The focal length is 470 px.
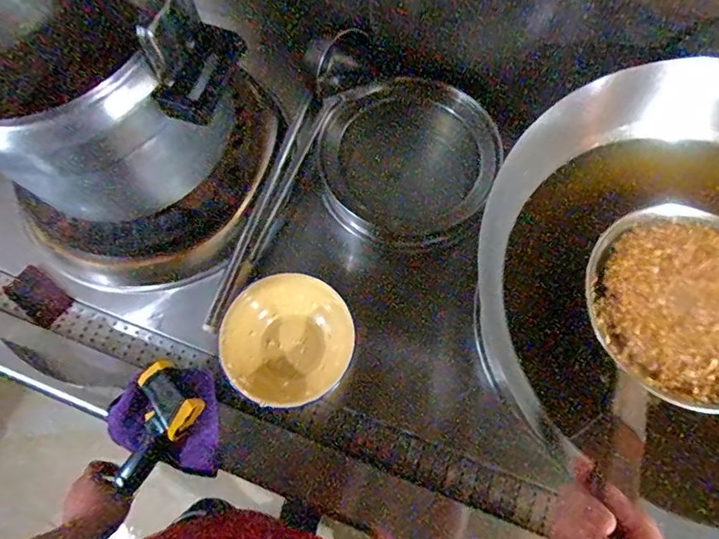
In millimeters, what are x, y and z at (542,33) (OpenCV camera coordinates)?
(307, -395, 790)

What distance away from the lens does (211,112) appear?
64.3cm

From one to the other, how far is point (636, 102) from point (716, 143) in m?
0.128

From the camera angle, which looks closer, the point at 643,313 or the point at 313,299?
the point at 643,313

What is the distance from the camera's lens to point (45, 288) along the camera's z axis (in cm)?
75.7

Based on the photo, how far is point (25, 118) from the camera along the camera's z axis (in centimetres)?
47.3

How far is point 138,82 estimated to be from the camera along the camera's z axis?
1.686 ft

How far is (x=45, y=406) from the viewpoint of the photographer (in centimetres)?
71.4

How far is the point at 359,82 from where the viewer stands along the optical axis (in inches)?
31.88

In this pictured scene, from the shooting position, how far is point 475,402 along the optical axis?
27.09 inches

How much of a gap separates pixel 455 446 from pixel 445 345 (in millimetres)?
146

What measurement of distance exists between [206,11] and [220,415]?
514 mm

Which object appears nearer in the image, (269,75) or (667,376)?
(667,376)

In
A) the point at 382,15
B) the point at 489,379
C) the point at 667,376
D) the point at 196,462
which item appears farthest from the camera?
the point at 382,15

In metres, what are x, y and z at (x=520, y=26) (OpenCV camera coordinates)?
(0.271, -0.410, 0.794)

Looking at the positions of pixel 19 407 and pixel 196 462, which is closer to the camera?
pixel 196 462

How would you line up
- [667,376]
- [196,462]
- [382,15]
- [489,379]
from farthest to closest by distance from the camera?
[382,15], [489,379], [196,462], [667,376]

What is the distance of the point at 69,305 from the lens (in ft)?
2.449

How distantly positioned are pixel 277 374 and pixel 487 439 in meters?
0.322

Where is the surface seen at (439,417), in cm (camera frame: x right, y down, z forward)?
(11.9, 22.0, 69.6)

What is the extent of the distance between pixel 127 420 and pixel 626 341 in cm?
62.5

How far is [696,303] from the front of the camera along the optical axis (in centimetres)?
56.1

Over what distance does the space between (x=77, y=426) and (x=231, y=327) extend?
0.306 meters
